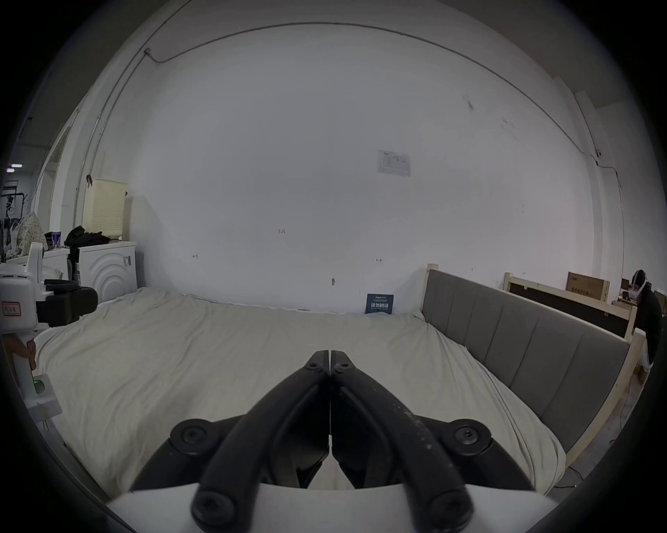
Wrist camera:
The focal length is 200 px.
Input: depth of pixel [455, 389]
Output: 0.449 metres.
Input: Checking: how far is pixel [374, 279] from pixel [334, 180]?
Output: Close to 0.660 metres.
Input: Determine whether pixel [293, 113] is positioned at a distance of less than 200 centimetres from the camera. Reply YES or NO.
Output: YES
